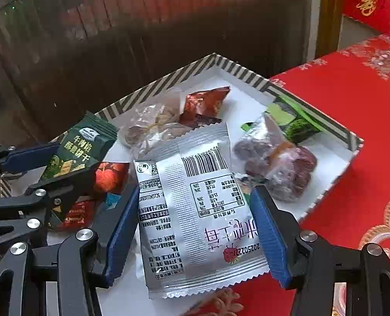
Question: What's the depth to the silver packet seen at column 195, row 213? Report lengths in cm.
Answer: Its depth is about 10.7 centimeters.

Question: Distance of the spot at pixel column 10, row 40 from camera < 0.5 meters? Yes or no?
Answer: Yes.

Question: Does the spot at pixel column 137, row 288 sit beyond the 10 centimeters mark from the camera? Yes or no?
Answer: Yes.

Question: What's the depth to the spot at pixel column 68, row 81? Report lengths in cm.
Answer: I'd say 35.7 centimeters.

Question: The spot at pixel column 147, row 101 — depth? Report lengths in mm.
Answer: About 284 millimeters.

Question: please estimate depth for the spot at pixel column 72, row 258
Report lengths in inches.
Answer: Close to 2.5 inches.

